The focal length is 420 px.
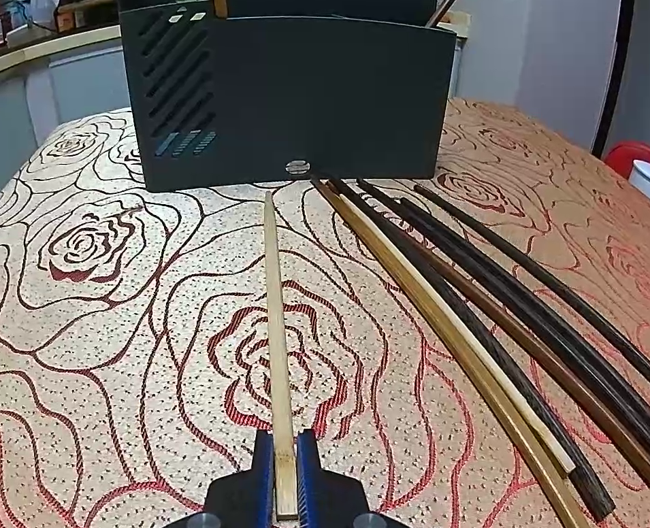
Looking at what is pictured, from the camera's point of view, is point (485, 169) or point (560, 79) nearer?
point (485, 169)

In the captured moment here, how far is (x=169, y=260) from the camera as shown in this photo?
0.20 meters

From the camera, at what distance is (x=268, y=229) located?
22.9cm

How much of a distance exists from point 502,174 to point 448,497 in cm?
29.5

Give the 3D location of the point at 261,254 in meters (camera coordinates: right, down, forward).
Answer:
(-0.032, -0.005, 0.209)

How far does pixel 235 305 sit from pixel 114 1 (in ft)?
3.83

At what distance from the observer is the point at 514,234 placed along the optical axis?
0.824 feet

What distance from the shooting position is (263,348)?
0.16m

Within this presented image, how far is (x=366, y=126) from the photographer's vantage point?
0.889 ft

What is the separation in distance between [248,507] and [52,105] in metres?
1.20

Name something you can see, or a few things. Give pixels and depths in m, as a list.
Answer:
- pale bamboo chopstick (275, 326): 0.169 m
- rose tablecloth (21, 367): 0.139 m

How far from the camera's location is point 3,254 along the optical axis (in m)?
0.21

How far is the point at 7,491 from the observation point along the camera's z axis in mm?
94

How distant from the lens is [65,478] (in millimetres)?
103

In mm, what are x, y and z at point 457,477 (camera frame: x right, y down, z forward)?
(45, 67, 119)

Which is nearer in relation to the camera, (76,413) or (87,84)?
(76,413)

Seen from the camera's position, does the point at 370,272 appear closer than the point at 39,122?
Yes

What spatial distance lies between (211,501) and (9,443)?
0.10 meters
